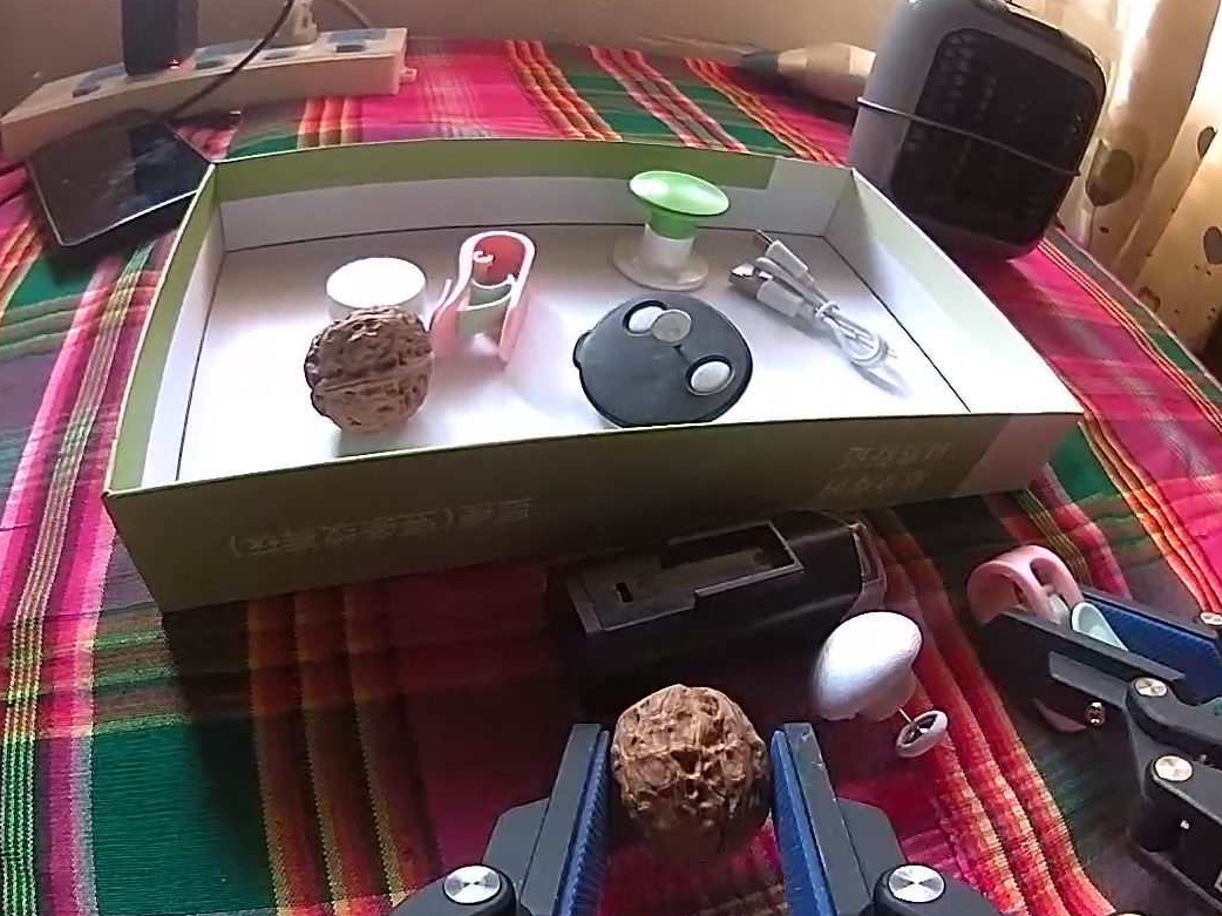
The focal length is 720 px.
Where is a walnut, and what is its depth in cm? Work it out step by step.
Position in the image: (686, 748)
Opposite edges: (685, 687), (692, 857)
Apparent size = √((692 - 685)² + (857 - 687)²) = 170 px
True size ≈ 2.8 cm
Distance from the camera = focal length · true size / apparent size = 720 · 2.8 / 170 = 11.9 cm
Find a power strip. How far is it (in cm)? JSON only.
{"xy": [347, 60], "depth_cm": 28.2}
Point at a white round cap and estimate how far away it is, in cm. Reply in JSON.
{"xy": [373, 283], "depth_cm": 16.7}
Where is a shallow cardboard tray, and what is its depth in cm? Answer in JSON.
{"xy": [236, 494], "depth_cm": 10.4}
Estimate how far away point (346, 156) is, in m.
0.185
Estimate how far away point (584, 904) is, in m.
0.085
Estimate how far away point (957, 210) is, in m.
0.299
